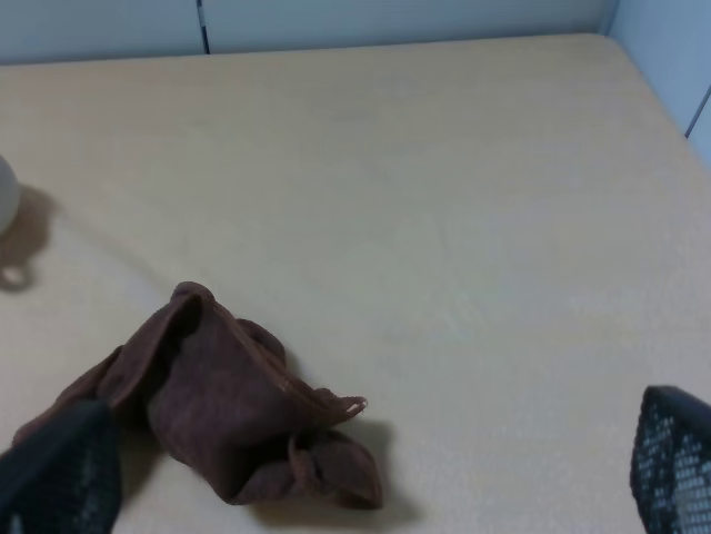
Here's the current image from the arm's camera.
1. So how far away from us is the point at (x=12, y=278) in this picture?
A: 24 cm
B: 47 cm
B
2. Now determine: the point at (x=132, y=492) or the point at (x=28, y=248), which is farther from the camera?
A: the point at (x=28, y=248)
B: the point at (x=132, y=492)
A
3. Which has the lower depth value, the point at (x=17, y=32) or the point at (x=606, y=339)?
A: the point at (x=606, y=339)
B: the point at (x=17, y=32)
A
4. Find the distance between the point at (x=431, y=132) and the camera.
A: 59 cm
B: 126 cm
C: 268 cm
A
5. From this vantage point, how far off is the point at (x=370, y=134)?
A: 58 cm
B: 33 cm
A
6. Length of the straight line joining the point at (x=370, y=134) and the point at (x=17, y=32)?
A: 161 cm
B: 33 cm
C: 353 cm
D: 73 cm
B
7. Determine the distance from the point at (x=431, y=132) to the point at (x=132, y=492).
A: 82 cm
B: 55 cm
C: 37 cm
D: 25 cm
C
